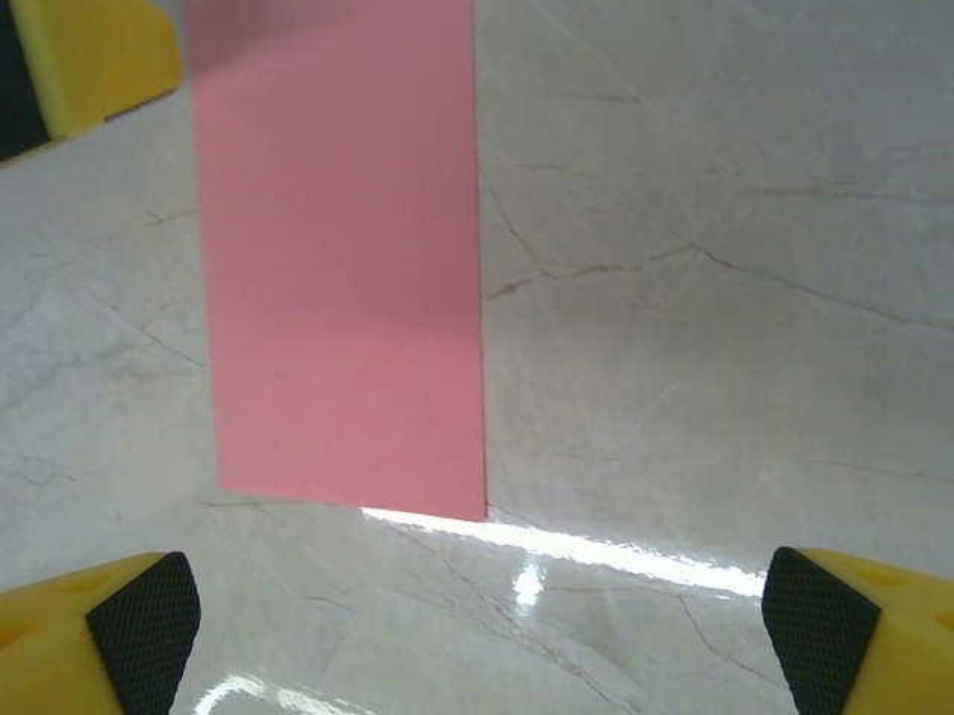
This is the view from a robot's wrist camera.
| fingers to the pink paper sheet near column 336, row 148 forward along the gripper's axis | 4 in |
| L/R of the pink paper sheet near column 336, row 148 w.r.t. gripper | Left |
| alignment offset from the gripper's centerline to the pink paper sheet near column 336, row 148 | Left by 2 in, then up by 2 in |
